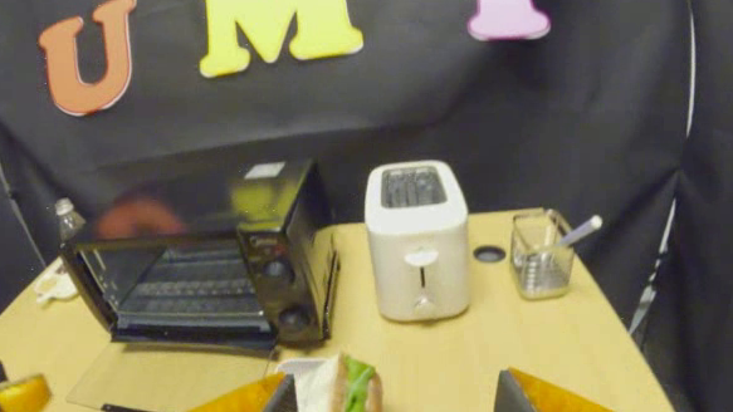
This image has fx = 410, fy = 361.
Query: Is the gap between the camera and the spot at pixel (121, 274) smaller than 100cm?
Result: Yes
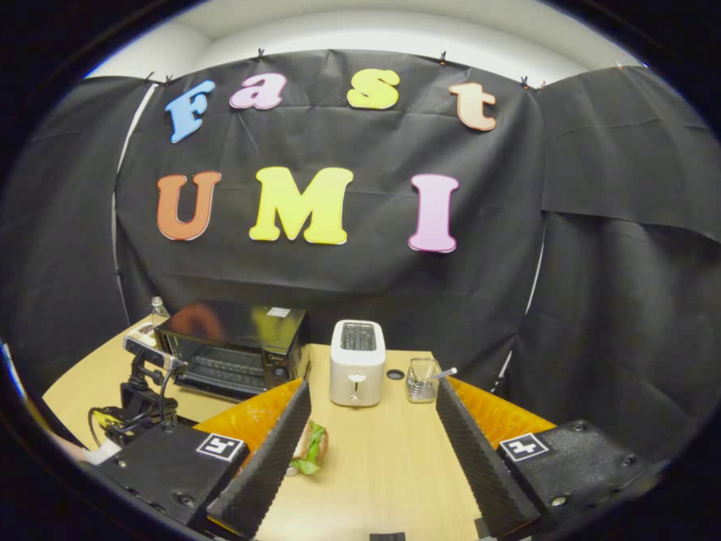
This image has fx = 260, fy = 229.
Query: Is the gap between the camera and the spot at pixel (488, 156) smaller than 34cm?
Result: No
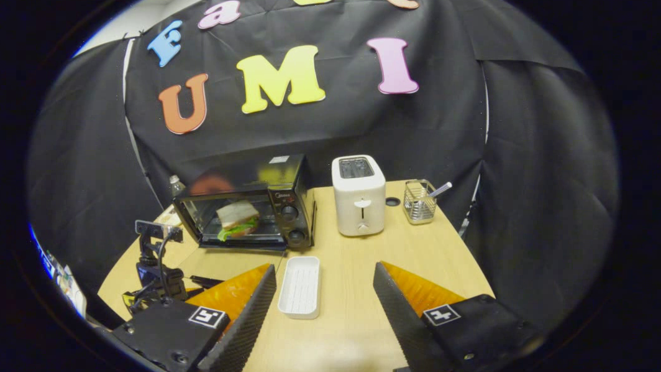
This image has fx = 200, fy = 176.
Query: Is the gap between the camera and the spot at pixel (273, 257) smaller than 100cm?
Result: Yes
